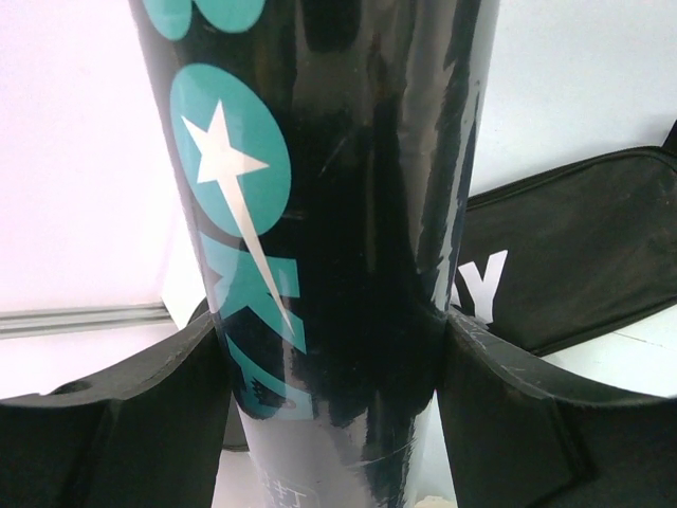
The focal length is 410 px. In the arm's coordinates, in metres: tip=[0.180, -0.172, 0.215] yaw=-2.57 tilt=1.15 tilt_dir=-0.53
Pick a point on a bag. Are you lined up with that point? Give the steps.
Bag: at (572, 243)
Where the gripper would land, going straight down: (540, 294)
Offset right in the image ≈ 0.024 m
Offset up in the image ≈ 0.033 m
Image right, in the arm's axes = (cos(yaw), sin(yaw)) = (cos(-2.57), sin(-2.57)) = (-0.841, -0.541)
Image up, in the arm's axes = (-sin(yaw), cos(yaw)) = (0.541, -0.841)
Move = offset right × image right + offset up × image up = 0.024 × (-0.841, -0.541) + 0.033 × (0.541, -0.841) = (-0.002, -0.041) m
Goal = tip + move = (0.180, -0.172) + (-0.002, -0.041) = (0.178, -0.213) m
Distance to move = √((-0.002)² + (-0.041)²) = 0.041 m
Lined up (within 0.02 m)? 0.041 ≥ 0.02, so no
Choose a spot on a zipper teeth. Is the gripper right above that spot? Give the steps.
Zipper teeth: at (515, 187)
Where the gripper would land, going straight down: (540, 294)
Offset right in the image ≈ -0.014 m
Offset up in the image ≈ 0.077 m
Image right, in the arm's axes = (cos(yaw), sin(yaw)) = (cos(-2.57), sin(-2.57)) = (-0.841, -0.541)
Image up, in the arm's axes = (-sin(yaw), cos(yaw)) = (0.541, -0.841)
Move = offset right × image right + offset up × image up = -0.014 × (-0.841, -0.541) + 0.077 × (0.541, -0.841) = (0.053, -0.057) m
Goal = tip + move = (0.180, -0.172) + (0.053, -0.057) = (0.233, -0.229) m
Distance to move = √(0.053² + (-0.057)²) = 0.078 m
Lined up (within 0.02 m)? 0.078 ≥ 0.02, so no
